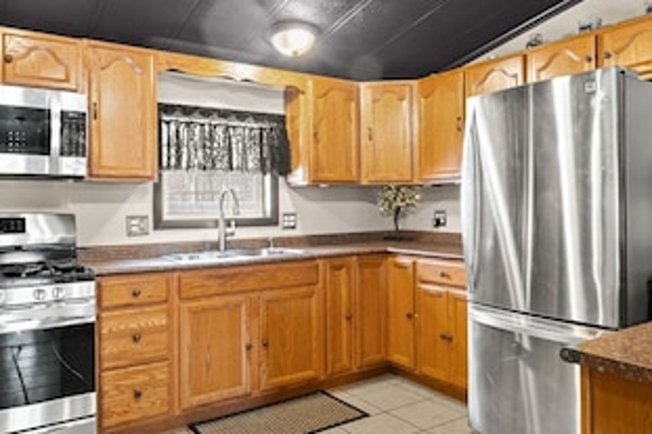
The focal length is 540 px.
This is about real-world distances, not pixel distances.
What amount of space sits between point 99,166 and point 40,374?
1114mm

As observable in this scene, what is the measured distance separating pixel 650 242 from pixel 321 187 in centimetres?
254

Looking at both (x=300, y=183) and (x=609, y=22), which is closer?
(x=609, y=22)

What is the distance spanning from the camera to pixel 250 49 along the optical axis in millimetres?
3624

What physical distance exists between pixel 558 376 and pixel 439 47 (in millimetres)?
2454

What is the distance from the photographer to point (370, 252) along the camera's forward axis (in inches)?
149

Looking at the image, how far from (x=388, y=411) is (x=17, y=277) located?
2.10 metres

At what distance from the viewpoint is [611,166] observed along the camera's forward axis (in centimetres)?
217

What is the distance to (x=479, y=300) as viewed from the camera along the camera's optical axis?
2861 millimetres

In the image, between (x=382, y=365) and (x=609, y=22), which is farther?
(x=382, y=365)

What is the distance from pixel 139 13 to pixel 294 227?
1.84 m

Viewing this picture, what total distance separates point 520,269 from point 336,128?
75.3 inches

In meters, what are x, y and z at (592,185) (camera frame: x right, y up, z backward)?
(1.18, 0.14, -2.25)

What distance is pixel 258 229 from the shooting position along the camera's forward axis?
13.4 ft

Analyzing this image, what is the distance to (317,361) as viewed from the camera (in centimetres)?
360

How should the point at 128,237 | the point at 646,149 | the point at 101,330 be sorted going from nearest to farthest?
the point at 646,149
the point at 101,330
the point at 128,237

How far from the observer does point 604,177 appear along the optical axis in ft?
7.22

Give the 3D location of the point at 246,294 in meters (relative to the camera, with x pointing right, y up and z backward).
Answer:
(-0.45, -0.46, -3.36)

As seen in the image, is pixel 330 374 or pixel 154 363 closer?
pixel 154 363

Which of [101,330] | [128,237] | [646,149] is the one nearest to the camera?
[646,149]

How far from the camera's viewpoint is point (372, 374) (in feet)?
12.8

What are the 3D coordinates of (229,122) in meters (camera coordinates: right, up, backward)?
(-0.65, 0.67, -3.87)

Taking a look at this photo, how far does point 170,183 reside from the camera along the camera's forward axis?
377 centimetres
